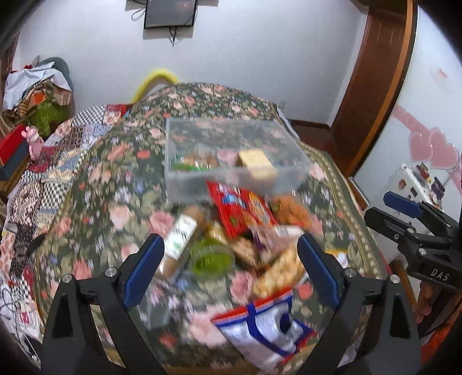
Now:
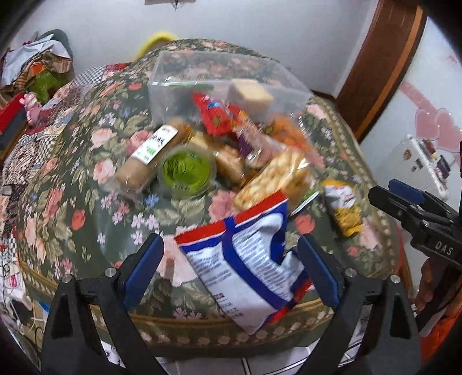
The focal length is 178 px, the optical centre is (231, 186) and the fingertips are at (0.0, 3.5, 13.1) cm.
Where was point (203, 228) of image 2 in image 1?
[232, 312]
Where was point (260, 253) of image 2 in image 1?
[274, 329]
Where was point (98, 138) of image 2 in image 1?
[118, 219]
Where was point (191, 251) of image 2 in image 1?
[224, 328]
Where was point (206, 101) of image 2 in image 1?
[221, 193]
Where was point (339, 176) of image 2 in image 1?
[336, 238]
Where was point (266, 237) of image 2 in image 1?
[277, 318]
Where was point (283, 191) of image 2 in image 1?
[290, 285]
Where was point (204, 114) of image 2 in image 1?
[221, 209]
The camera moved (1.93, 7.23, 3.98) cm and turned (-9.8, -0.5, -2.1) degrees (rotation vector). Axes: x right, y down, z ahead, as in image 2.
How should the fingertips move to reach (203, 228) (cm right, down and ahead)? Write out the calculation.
Match in image 1: (232, 312)
Lens distortion: too large to triangulate
Estimated depth ≈ 13.2 cm
Right of the camera = (x − centre x) × depth / focal length = (203 − 231) × 13.2 / 178 = -2.1 cm
Down from the camera = (y − centre y) × depth / focal length = (228 − 186) × 13.2 / 178 = 3.1 cm
Offset = (right, down, depth) − fingertips = (-2.1, 3.1, 13.2) − (0.0, 3.5, 13.1) = (-2.1, -0.4, 0.1) cm
Is that point where the fingertips would close? maybe
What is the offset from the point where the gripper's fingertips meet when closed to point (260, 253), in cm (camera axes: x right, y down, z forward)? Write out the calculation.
Match in image 1: (274, 329)
Lens distortion: too large to triangulate
Estimated depth ≈ 11.2 cm
Right of the camera ≈ 1.9 cm
Down from the camera ≈ 4.5 cm
Offset = (right, down, depth) − fingertips = (1.9, 4.5, 11.2) − (0.0, 3.5, 13.1) = (1.9, 1.0, -1.9) cm
Is that point where the fingertips would close? yes
